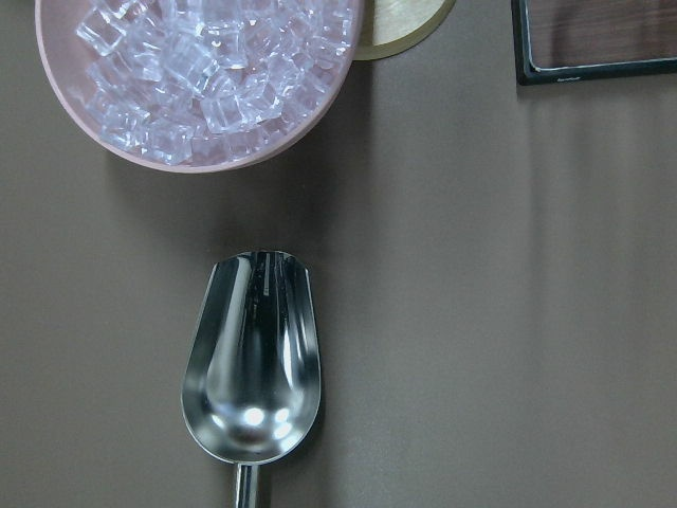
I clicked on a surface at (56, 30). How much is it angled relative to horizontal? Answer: 57 degrees
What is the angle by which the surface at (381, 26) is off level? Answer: 6 degrees
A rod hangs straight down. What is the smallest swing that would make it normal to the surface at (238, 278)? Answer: 19 degrees
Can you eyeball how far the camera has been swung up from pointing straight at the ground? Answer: 5 degrees
